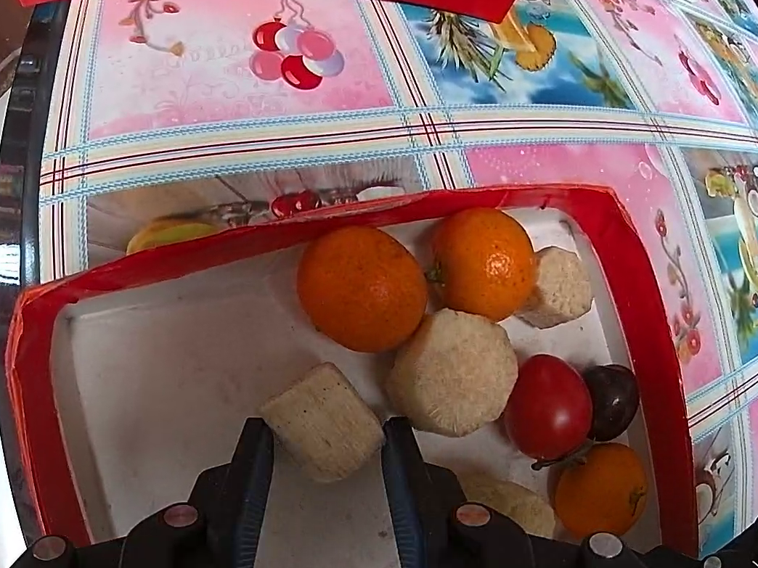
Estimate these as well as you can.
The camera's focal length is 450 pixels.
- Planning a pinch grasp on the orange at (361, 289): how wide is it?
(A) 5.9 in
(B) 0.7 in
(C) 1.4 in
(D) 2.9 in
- (C) 1.4 in
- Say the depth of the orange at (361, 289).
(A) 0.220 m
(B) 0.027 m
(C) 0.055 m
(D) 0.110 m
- (D) 0.110 m
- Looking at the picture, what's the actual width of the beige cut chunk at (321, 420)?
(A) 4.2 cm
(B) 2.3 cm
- (B) 2.3 cm
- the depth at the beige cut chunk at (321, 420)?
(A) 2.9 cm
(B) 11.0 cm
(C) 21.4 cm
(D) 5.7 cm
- (B) 11.0 cm
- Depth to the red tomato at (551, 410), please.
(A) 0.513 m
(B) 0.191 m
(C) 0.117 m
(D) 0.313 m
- (C) 0.117 m
